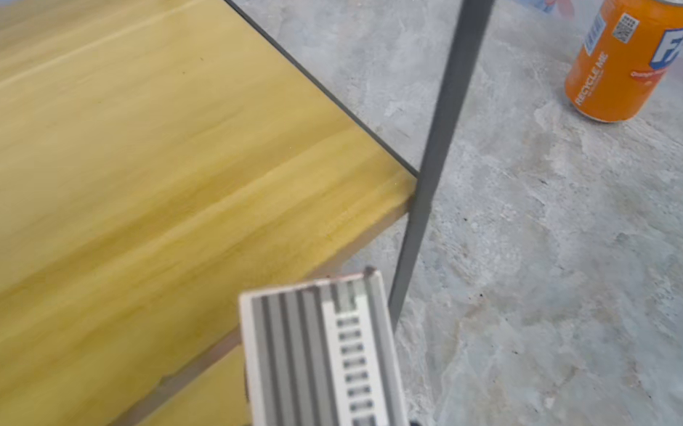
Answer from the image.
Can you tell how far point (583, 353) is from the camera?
13.2 in
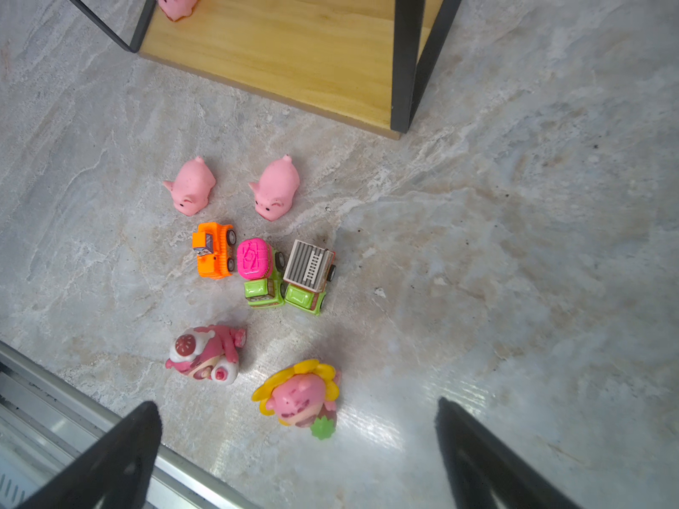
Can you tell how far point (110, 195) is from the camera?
10.6 in
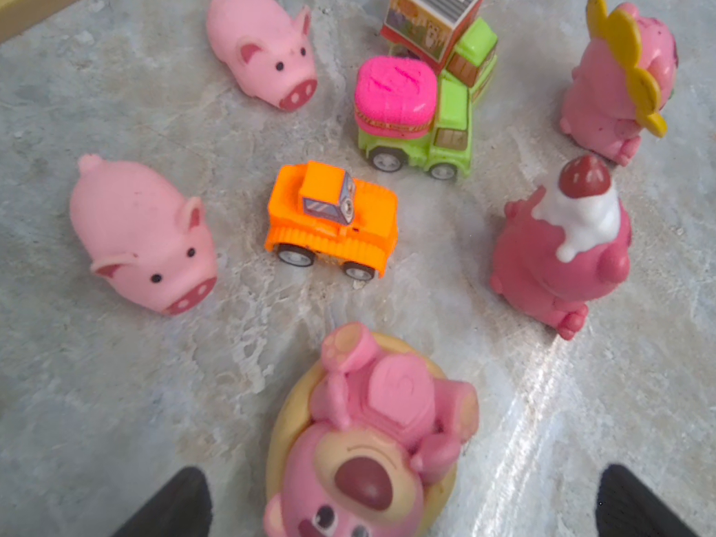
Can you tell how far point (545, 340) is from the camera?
6.7 in
